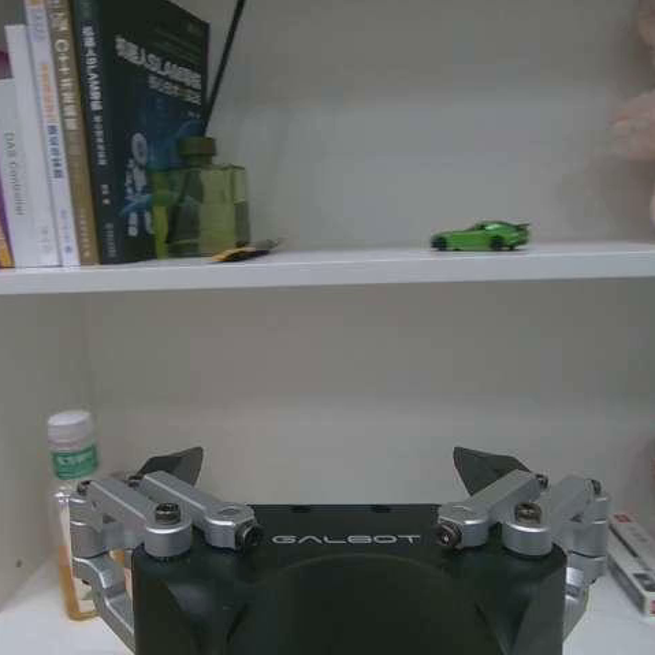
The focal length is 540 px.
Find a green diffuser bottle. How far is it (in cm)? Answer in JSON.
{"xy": [200, 197], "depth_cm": 53.1}
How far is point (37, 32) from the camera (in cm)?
46.1
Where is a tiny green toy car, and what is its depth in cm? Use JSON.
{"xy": [486, 237], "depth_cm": 44.4}
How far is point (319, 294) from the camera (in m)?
0.663
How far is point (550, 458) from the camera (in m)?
0.667
